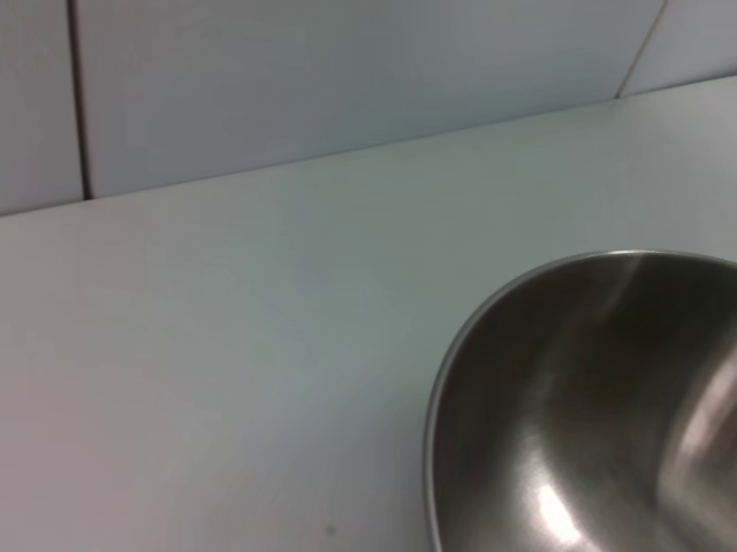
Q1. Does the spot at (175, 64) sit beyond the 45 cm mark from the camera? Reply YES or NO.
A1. NO

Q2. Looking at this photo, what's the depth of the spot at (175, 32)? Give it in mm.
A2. The spot at (175, 32) sits about 308 mm away.

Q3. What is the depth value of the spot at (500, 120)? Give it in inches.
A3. Its depth is about 18.8 in.

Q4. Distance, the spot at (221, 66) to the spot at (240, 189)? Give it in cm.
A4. Around 6.8 cm.

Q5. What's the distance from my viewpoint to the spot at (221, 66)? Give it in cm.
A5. The camera is 33.2 cm from the spot at (221, 66).

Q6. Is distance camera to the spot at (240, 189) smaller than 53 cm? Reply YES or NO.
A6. YES

